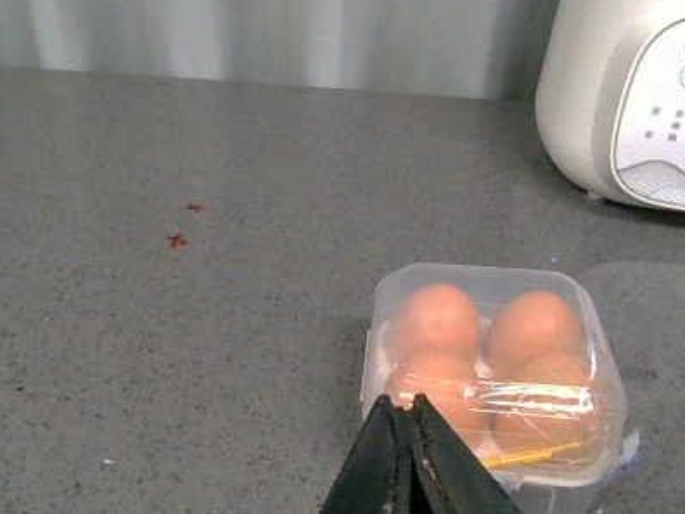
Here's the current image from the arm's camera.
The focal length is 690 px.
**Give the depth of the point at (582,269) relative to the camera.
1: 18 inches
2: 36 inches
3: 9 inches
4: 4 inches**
1

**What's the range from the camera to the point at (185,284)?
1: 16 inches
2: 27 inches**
1

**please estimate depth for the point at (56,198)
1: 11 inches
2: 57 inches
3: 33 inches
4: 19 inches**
4

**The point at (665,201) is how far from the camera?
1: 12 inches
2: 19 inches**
2

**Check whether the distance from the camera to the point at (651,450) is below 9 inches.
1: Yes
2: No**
2

